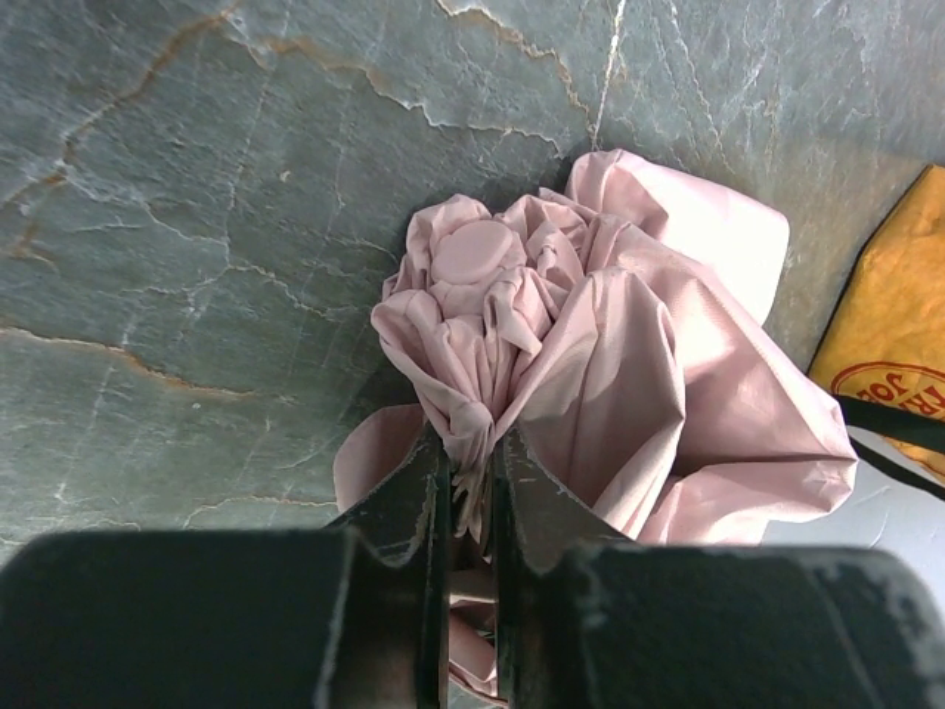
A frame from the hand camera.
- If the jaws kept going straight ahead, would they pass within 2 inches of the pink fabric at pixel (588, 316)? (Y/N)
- Y.
